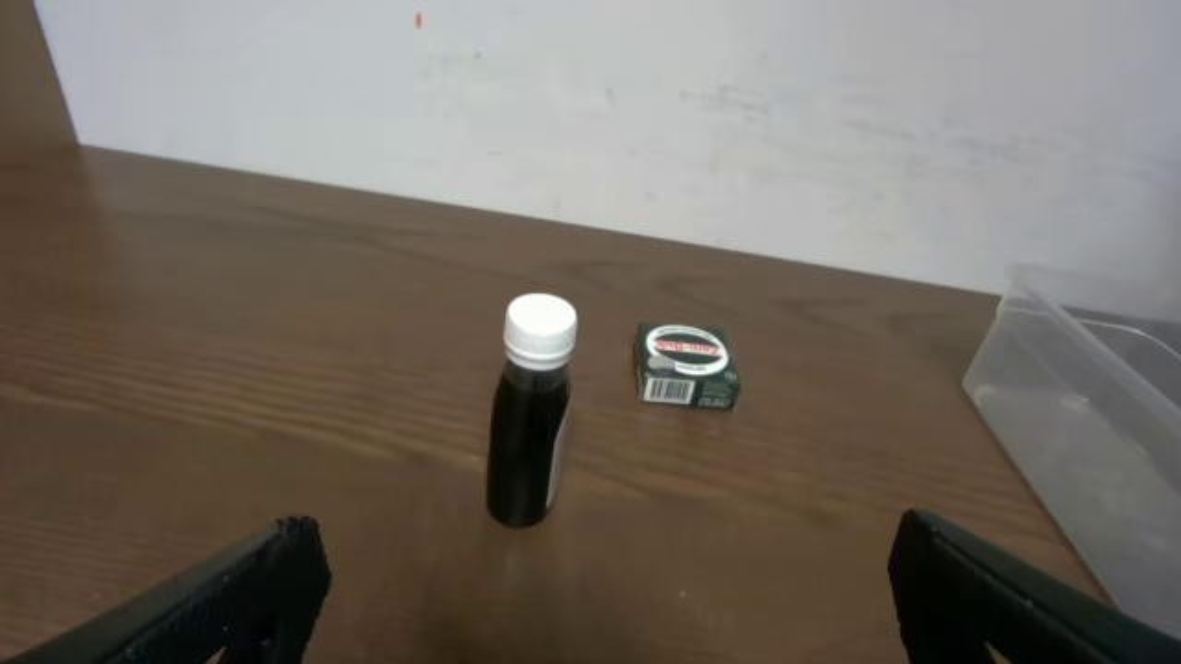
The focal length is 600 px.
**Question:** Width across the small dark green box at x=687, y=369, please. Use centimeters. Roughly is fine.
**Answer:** 7 cm

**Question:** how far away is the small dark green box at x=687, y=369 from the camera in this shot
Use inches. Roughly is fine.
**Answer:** 15 in

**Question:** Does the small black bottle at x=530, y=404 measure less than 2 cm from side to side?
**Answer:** no

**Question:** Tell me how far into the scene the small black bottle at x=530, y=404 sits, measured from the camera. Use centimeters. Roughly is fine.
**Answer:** 26 cm

